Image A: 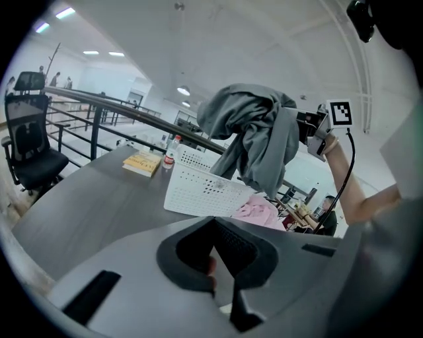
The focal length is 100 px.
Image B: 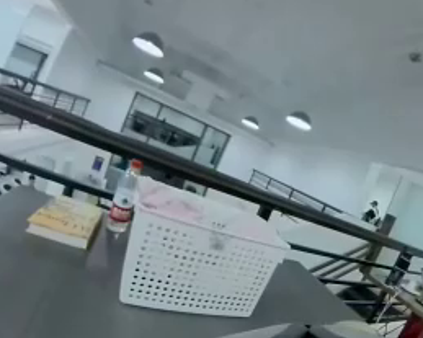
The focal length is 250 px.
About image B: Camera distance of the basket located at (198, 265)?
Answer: 49.5 cm
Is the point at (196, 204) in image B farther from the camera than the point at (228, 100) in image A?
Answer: yep
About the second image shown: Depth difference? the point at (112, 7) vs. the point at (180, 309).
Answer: 398.2 cm
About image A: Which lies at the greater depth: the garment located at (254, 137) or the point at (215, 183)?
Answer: the point at (215, 183)
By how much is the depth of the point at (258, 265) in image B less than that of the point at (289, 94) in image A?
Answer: 178.7 cm
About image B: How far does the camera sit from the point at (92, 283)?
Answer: 51.8 cm
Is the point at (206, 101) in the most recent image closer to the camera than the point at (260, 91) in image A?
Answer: nope
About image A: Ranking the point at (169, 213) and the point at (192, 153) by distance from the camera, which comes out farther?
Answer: the point at (192, 153)
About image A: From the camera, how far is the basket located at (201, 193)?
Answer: 34.8 cm
